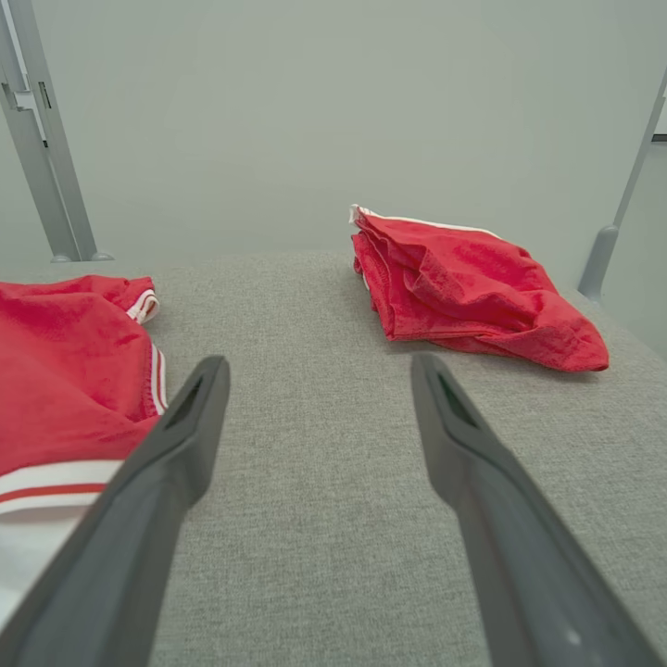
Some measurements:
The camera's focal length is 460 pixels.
* **the red cloth near [461, 290] width across:** 15 cm
